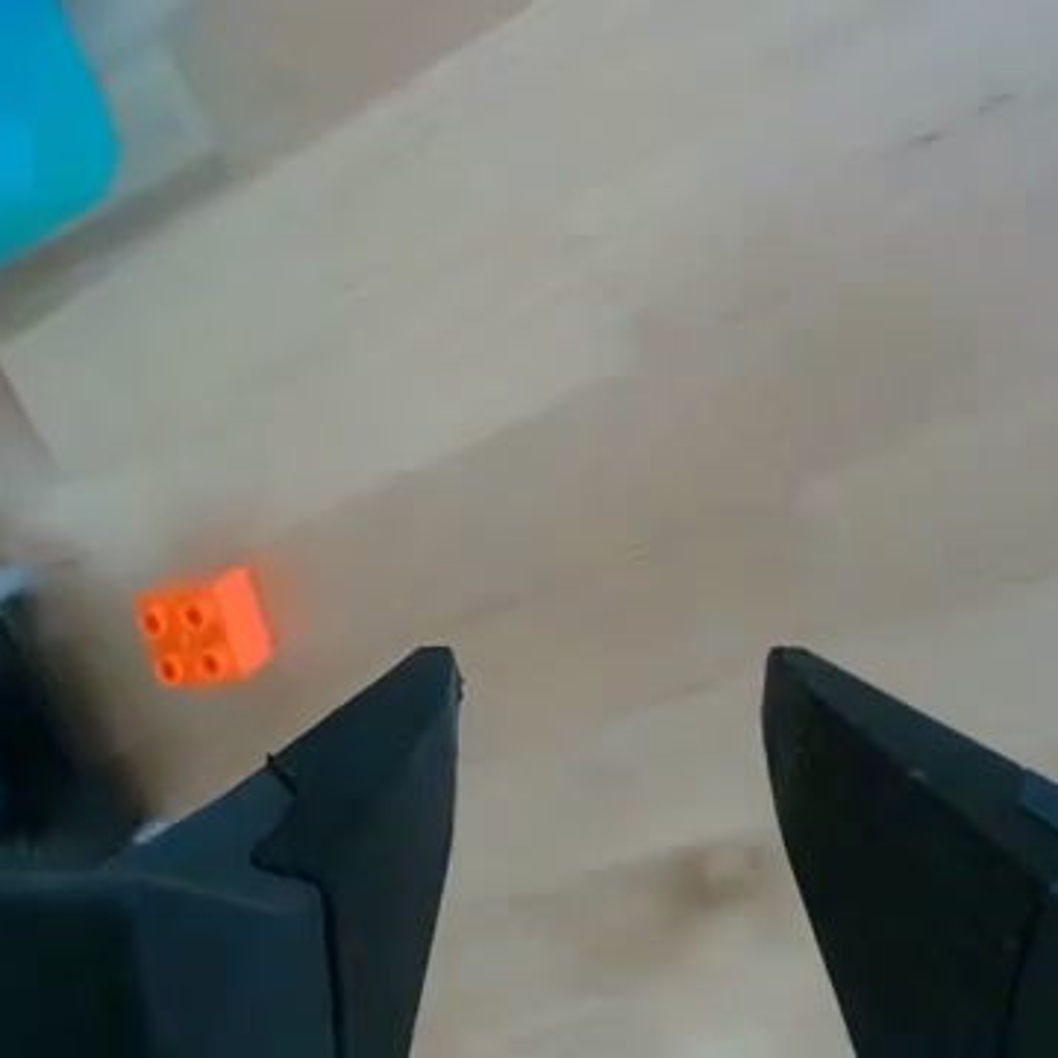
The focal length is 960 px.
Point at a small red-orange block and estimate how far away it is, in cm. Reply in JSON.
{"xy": [204, 624], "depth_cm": 30.6}
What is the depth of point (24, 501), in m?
0.330
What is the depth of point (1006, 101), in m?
0.221
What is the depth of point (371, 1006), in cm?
7.3
